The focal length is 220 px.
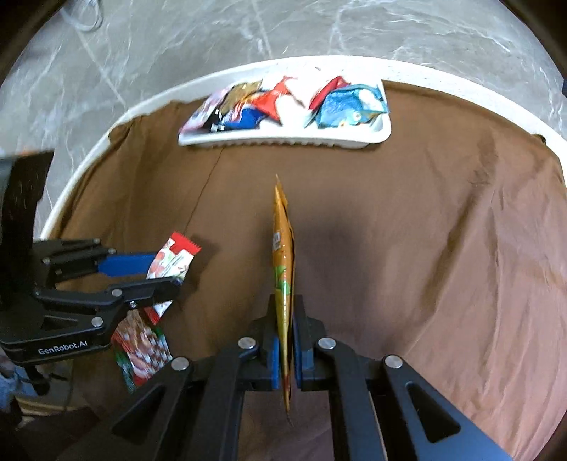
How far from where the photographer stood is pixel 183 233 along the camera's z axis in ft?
0.678

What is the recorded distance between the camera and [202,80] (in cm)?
32.0

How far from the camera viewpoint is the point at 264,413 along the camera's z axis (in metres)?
0.120

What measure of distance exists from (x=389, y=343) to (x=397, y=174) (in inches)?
6.04

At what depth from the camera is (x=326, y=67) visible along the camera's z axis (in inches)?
10.08

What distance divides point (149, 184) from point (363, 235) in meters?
0.285

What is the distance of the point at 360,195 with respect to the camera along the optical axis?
0.601 feet

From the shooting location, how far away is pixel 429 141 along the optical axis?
0.631ft

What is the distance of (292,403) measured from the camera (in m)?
0.121

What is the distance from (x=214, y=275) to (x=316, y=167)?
0.141 meters

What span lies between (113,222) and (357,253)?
319mm

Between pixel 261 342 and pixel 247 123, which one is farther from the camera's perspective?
pixel 247 123

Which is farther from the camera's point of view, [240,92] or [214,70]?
[214,70]

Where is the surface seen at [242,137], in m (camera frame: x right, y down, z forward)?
(-0.045, -0.120, 0.218)

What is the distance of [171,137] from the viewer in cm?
31.1

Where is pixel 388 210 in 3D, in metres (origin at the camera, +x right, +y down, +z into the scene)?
(0.091, -0.029, 0.170)

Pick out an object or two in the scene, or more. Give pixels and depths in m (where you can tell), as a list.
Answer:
- brown cloth (443, 248): 0.144 m
- orange snack stick (282, 269)

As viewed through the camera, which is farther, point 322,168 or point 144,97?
point 144,97
